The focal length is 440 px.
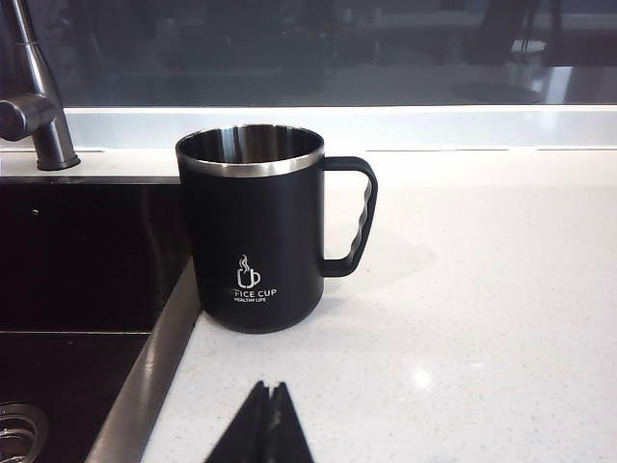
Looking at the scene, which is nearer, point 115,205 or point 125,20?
point 115,205

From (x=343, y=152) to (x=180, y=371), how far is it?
41.6 centimetres

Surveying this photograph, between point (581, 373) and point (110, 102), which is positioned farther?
point (110, 102)

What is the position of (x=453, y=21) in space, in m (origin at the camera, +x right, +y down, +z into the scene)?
(0.174, -0.260, 0.551)

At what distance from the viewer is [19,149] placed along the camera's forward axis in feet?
1.931

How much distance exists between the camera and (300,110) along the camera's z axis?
58.4cm

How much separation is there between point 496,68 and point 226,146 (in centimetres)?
44.8

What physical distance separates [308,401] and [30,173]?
0.470 m

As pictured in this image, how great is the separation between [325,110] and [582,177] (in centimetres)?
32.0

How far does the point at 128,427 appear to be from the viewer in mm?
204

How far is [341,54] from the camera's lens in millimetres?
568

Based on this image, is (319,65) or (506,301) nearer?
(506,301)

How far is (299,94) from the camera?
1.934 ft

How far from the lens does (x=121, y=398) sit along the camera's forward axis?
218 mm

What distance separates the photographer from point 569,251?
35.5 centimetres

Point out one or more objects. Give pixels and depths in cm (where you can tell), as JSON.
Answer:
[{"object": "sink", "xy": [77, 256], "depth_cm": 50.2}, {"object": "mug", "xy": [254, 229], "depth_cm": 23.0}, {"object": "handle", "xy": [353, 217]}]

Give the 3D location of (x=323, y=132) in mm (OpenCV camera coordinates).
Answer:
(13, -132, 593)

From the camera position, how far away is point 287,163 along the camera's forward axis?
0.220 meters
